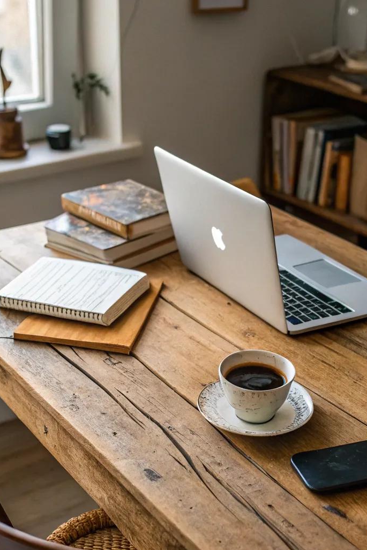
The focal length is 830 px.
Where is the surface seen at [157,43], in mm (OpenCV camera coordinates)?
(-78, -706, 2540)

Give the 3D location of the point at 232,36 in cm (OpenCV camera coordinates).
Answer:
(16, -77, 270)

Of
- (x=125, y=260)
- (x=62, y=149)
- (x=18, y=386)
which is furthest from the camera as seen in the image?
(x=62, y=149)

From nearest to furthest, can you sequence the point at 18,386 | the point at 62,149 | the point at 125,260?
the point at 18,386
the point at 125,260
the point at 62,149

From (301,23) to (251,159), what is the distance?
0.49 m

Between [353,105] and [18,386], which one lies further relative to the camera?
[353,105]

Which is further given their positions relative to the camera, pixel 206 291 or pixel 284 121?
pixel 284 121

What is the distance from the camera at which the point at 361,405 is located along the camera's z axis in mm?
1303

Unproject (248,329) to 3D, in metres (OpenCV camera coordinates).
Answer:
(0.12, 0.10, 1.55)

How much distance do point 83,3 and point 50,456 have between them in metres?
1.38

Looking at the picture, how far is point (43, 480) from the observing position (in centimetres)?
241

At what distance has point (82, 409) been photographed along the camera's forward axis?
1.30 m

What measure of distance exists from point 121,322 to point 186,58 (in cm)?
133

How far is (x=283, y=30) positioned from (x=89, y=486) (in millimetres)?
1955

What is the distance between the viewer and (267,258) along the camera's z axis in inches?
56.1

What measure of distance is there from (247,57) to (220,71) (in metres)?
0.12

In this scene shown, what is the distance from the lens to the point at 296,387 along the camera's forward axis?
1336 millimetres

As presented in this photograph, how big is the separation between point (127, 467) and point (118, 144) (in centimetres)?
158

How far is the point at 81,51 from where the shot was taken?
261 centimetres

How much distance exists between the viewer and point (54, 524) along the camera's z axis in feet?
7.28

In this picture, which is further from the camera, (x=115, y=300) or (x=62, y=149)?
(x=62, y=149)

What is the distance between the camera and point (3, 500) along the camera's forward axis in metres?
2.33

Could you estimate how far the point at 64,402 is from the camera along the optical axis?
1.32 m
